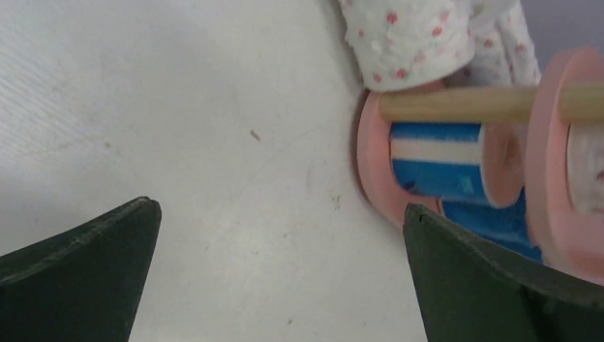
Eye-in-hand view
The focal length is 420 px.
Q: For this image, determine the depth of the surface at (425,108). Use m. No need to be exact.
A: 0.39m.
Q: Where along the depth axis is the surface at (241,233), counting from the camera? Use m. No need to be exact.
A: 0.36m.
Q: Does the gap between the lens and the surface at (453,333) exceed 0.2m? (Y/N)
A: N.
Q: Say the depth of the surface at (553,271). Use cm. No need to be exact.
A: 9cm.
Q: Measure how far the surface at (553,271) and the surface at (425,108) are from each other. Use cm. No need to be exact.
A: 32cm.
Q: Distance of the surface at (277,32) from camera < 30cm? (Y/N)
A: N.
